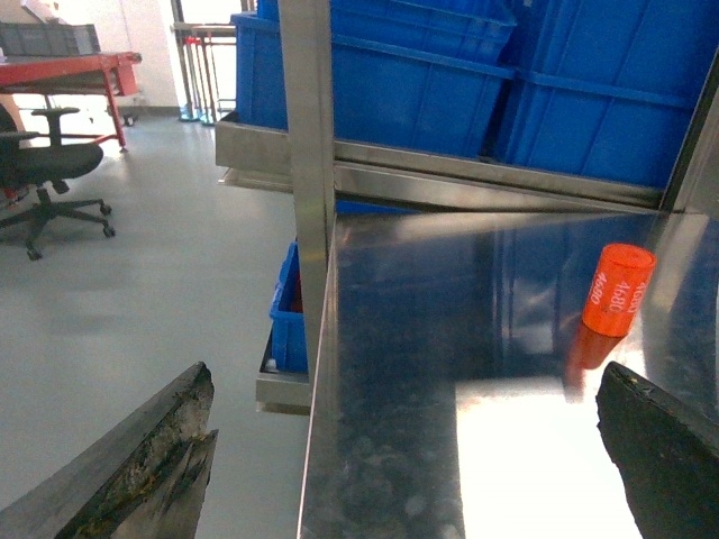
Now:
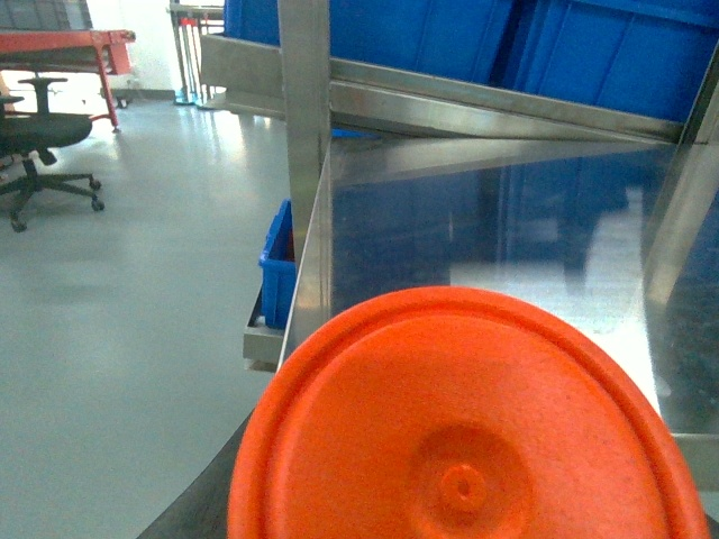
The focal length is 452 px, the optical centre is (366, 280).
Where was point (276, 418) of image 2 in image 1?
moved
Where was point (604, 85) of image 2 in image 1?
[589, 156]
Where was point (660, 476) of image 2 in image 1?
out of view
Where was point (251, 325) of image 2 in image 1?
[262, 369]
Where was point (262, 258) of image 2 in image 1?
[272, 311]
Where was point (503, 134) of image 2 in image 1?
[495, 207]
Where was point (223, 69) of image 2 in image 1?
[235, 152]
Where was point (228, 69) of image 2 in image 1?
[240, 152]
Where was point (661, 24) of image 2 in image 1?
[638, 104]
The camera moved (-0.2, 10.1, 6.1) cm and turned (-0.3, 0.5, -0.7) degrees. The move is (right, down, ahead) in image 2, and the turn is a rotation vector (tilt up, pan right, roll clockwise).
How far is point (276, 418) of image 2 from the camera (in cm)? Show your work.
In image 1: it moved, so can't triangulate
Depth by eye: about 7.2 cm
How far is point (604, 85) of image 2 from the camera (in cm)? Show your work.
In image 1: (589, 156)
Lens distortion: small
Corrected for the turn = (589, 156) rotated by (0.3, -0.5, 0.7) degrees = (586, 157)
Shift in y = 157 - 85 = 72 px
Pixels from centre = 157 - 280 = -123 px
Depth = (focal length * move down - pixels from centre * move ahead) / shift = (452 * 10.1 - (-123) * 6.1) / 72 = (4565.2 - (-750.3)) / 72 = 5315.5 / 72 = 73.8 cm
